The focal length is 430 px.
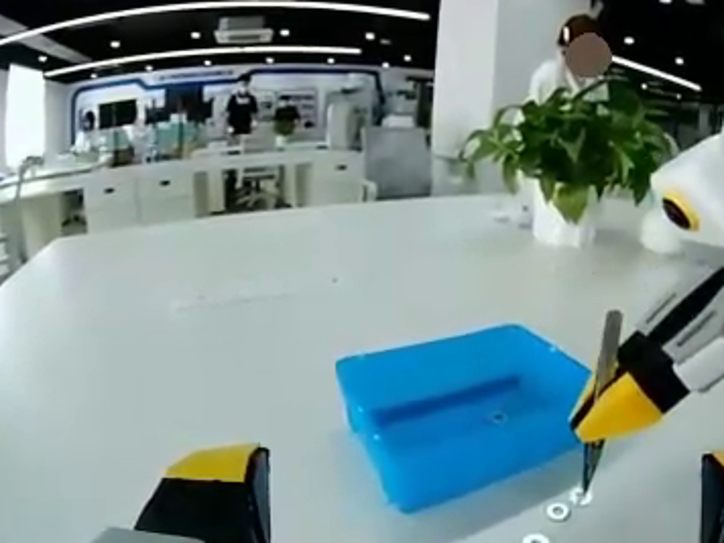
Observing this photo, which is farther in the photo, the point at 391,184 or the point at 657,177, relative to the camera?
the point at 391,184

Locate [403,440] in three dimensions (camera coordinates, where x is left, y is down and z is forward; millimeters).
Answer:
(-26, 127, 305)

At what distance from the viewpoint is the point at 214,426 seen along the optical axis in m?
0.332

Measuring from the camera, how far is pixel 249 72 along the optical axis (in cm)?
461.0

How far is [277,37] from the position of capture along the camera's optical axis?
4.563m

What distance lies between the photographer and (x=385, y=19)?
14.477ft

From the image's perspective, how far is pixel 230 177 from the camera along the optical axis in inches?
183.52

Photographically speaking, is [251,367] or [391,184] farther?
[391,184]

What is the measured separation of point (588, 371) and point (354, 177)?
2624 mm

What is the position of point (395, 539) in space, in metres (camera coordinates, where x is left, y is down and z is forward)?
(-0.009, 0.160, 0.222)

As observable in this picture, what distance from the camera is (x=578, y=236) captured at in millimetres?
753

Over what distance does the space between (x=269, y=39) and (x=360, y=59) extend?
117.9 centimetres

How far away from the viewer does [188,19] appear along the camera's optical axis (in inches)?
167.55

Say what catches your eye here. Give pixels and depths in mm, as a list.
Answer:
- potted plant [572, 157]: 638 mm
- container [454, 407]: 337 mm
- tweezers [609, 344]: 203 mm

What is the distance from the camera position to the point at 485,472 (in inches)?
9.67

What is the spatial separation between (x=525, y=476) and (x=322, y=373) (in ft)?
0.702

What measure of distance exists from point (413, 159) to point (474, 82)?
77.0cm

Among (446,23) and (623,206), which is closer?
(623,206)
